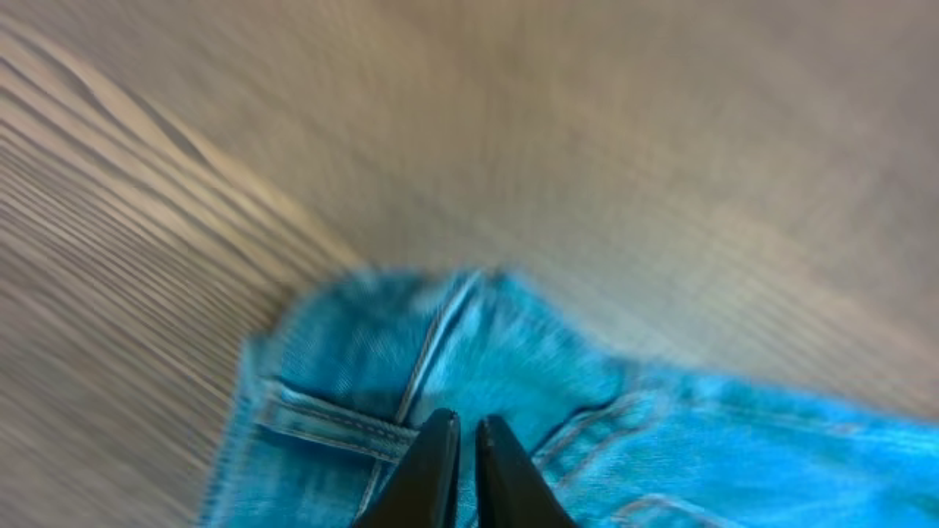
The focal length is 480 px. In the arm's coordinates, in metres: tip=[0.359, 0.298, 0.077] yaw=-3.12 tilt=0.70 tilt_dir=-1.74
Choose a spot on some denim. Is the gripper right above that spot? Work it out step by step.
Denim: pixel (669, 446)
Spot straight below the gripper: (429, 404)
Gap right in the image ≈ 0.101 m
Gap up in the image ≈ -0.017 m
Image right, in the arm's axes = (cos(yaw), sin(yaw)) = (cos(-3.12), sin(-3.12)) = (-1.000, -0.022)
Image up, in the arm's axes = (-sin(yaw), cos(yaw)) = (0.022, -1.000)
Move = gap right × image right + gap up × image up = 0.101 × (-1.000, -0.022) + (-0.017) × (0.022, -1.000) = (-0.101, 0.015) m
New position = tip + move = (0.359, 0.298) + (-0.101, 0.015) = (0.258, 0.313) m
Length of the move = √((-0.101)² + 0.015²) = 0.102 m
Lined up (within 0.02 m)? 0.102 ≥ 0.02, so no
